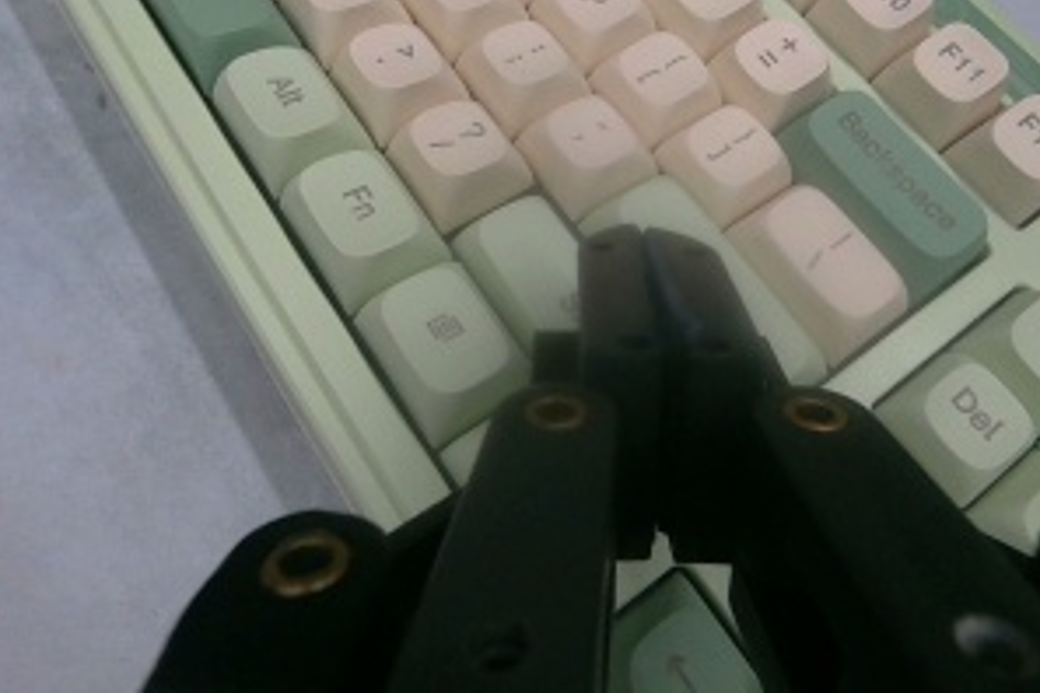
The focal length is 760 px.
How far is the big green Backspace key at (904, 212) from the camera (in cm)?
12.3
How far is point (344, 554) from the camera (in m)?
0.06
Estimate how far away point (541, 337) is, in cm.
9.1
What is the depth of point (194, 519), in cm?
11.4
